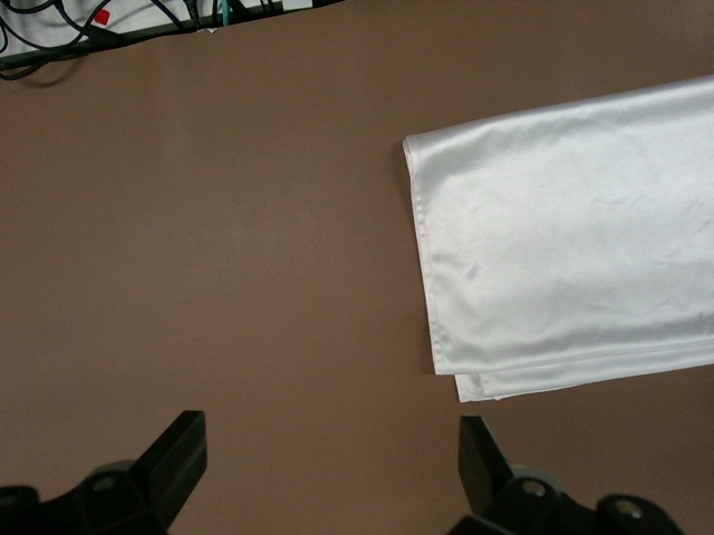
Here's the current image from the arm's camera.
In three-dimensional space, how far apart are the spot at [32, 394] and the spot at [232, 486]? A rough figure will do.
Looks like 32cm.
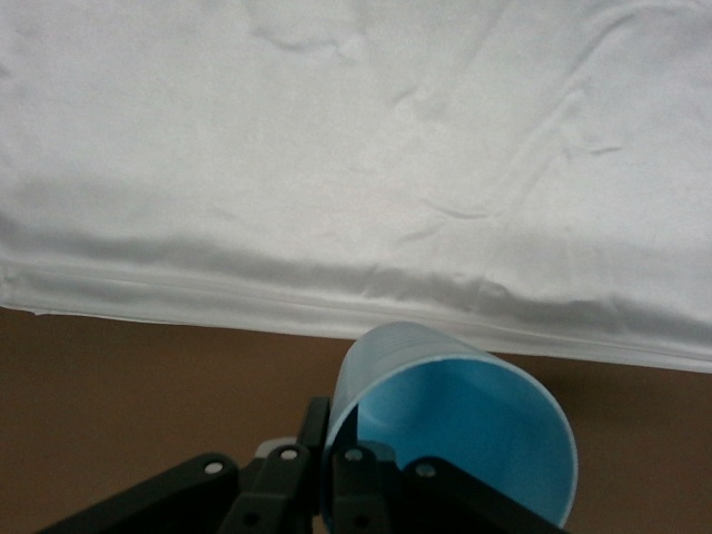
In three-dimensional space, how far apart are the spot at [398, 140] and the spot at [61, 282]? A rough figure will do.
Looks like 29cm.
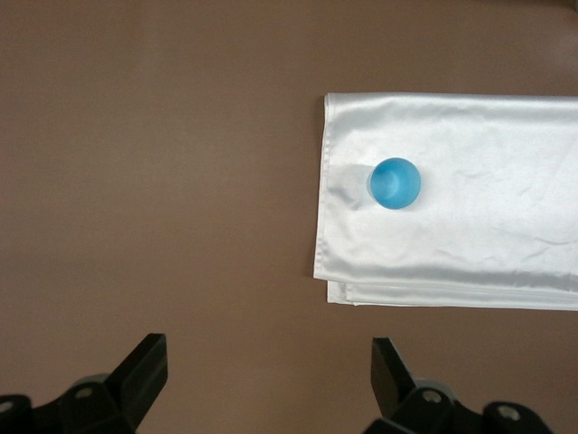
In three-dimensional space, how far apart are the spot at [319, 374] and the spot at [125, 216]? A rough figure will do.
Looks like 44cm.
